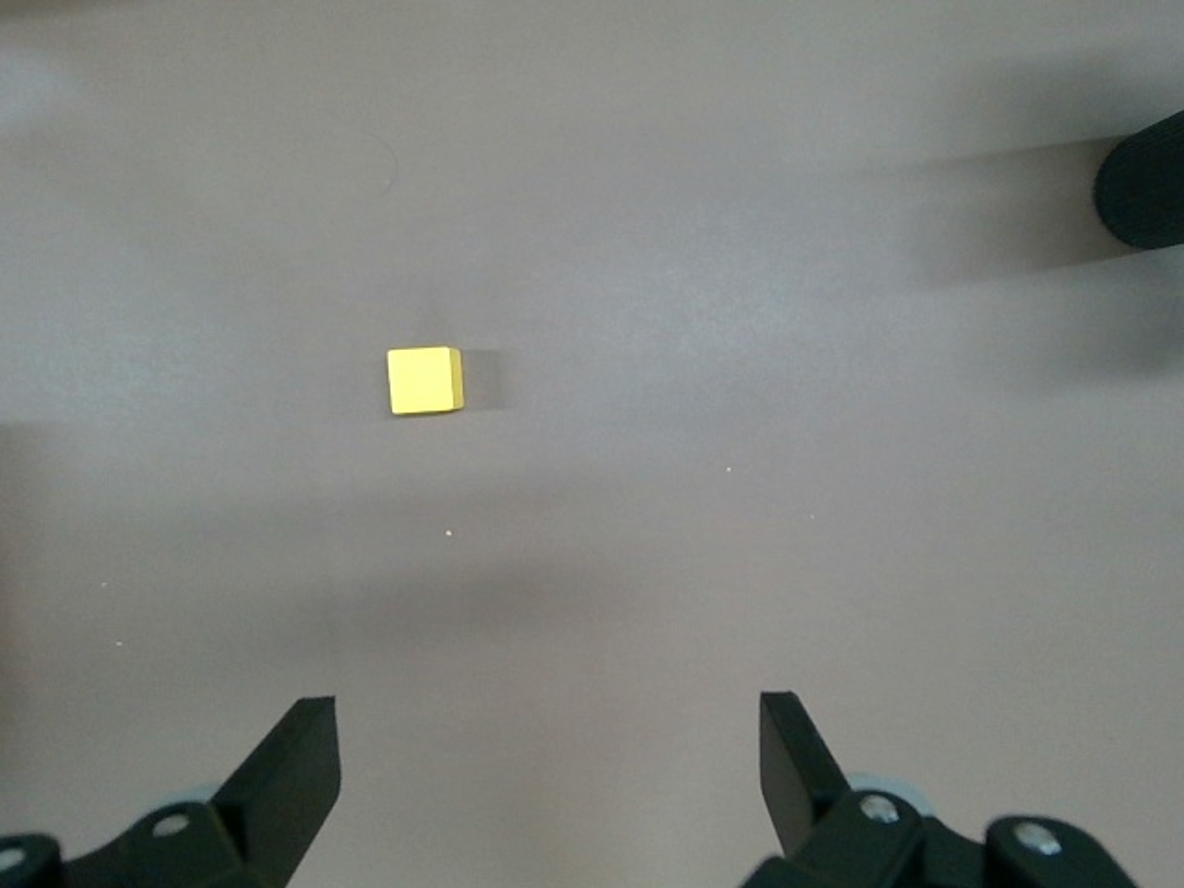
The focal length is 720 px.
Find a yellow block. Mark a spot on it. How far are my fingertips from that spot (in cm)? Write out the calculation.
Where the fingertips would meet: pixel (549, 707), depth ~ 16.4 cm
Yellow block: pixel (426, 374), depth ~ 55.9 cm
Forward = object depth - fingertip depth = 55.9 - 16.4 = 39.5 cm
Right of the fingertips ~ -12.2 cm
Down from the fingertips ~ -11.6 cm
Distance = sqrt(forward**2 + right**2 + down**2) = sqrt(39.5**2 + (-12.2)**2 + (-11.6)**2) = 42.9 cm
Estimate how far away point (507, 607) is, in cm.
62.5
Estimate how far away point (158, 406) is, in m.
0.62
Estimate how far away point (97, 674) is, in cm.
63.8
